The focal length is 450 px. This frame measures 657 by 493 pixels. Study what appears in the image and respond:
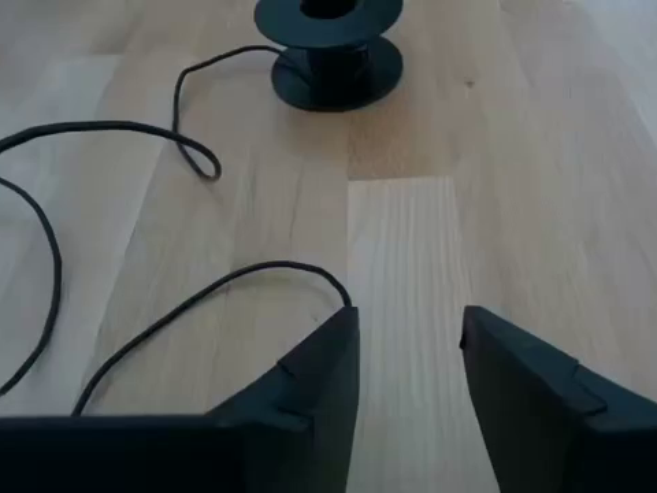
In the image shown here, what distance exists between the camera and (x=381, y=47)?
236mm

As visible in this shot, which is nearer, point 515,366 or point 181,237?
point 515,366

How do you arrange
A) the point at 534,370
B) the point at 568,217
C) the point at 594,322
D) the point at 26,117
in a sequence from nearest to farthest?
the point at 534,370 < the point at 594,322 < the point at 568,217 < the point at 26,117

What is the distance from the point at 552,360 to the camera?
0.235 feet

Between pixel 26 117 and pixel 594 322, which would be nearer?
pixel 594 322

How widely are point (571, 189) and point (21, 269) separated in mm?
223

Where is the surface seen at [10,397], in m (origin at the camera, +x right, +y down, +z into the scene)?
(-0.105, 0.050, 0.157)

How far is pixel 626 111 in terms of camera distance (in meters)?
0.192

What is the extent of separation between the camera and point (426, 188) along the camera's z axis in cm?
18.2

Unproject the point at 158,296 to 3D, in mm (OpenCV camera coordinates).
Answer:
(-62, 19, 171)

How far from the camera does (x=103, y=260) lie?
18.4 cm

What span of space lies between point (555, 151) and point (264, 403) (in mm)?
174

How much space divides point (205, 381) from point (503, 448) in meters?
0.102

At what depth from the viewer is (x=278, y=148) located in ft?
0.679

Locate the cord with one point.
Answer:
(316, 269)

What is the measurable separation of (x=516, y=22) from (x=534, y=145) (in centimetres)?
9.6

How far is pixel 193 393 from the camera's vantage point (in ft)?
0.486

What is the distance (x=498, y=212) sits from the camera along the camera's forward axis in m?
0.170
